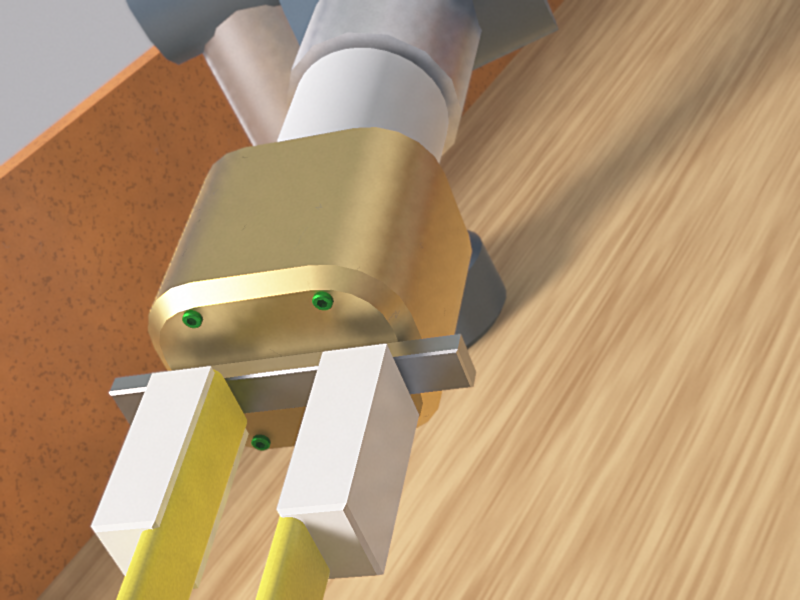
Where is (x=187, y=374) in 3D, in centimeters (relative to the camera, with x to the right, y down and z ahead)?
(-5.1, 1.8, 37.7)

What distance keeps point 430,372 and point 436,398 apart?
20mm

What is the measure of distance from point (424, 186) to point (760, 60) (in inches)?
19.69

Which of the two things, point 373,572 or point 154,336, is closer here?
point 373,572

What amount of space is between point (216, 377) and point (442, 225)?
0.07m

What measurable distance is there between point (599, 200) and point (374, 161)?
1.326 ft

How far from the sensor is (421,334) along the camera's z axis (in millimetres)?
373

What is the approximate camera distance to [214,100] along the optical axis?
826mm

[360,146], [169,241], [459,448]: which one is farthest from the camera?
[169,241]

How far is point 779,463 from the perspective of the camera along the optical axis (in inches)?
20.26

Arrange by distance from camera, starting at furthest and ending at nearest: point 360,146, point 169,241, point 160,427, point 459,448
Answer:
1. point 169,241
2. point 459,448
3. point 360,146
4. point 160,427

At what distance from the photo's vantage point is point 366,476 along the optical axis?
339 millimetres

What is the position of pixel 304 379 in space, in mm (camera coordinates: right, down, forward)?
(-23, 19, 375)

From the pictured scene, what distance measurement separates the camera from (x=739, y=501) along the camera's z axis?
0.51 meters

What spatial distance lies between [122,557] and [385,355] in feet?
0.24

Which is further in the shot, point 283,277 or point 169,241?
point 169,241

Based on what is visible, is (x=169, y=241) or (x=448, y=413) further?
(x=169, y=241)

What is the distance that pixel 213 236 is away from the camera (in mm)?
386

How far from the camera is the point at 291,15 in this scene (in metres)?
0.49

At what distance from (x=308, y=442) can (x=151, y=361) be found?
16.85 inches

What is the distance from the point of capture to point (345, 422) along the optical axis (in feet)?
1.13

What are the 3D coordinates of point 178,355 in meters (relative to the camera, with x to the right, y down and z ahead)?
(-0.054, 0.014, 0.386)

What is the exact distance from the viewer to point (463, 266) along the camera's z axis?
0.41m
